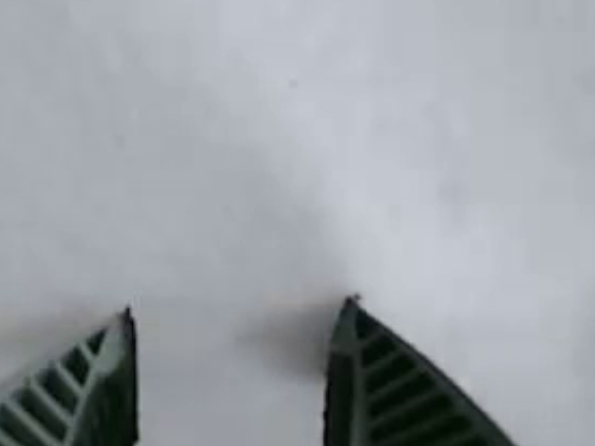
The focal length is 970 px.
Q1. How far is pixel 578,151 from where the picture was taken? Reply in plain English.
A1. 0.13 meters.

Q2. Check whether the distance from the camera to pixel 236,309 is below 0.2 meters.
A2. Yes

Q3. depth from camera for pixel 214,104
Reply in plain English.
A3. 0.12 meters or so.

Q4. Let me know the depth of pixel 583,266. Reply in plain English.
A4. Pixel 583,266 sits about 0.13 meters away.

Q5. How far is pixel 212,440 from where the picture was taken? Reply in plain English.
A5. It's roughly 0.13 meters from the lens.

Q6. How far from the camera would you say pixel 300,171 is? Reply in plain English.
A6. Somewhere near 0.13 meters.

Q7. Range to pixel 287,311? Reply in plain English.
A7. Looks like 0.13 meters.

